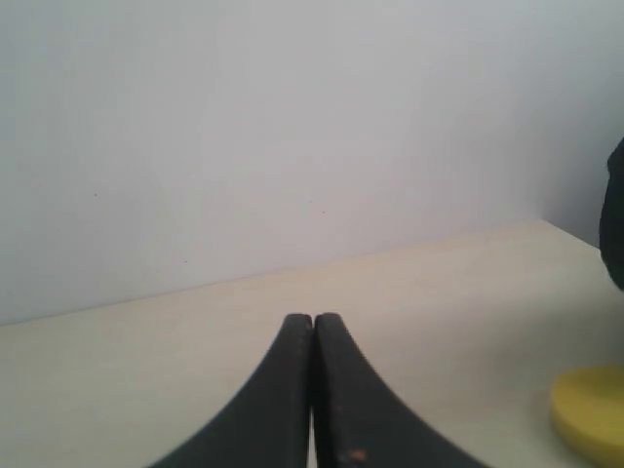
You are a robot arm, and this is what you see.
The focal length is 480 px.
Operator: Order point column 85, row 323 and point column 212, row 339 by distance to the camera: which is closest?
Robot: Point column 212, row 339.
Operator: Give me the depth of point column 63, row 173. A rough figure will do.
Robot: Roughly 620 mm.
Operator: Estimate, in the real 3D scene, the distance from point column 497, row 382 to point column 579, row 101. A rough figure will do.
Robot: Roughly 439 mm.
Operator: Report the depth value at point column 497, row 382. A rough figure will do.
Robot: Roughly 432 mm.
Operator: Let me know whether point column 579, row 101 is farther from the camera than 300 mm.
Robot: Yes.
